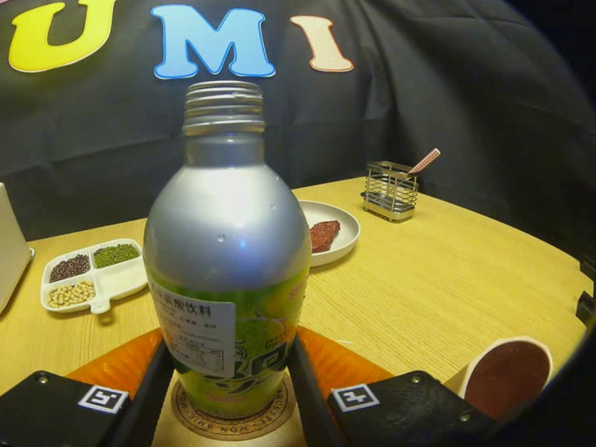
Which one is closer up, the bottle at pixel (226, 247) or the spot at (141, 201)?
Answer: The bottle at pixel (226, 247) is closer.
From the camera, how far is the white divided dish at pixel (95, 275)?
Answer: Looks like 0.239 meters.
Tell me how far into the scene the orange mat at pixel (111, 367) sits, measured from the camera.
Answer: It's roughly 0.075 meters from the lens.
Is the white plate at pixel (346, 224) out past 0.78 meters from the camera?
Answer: No
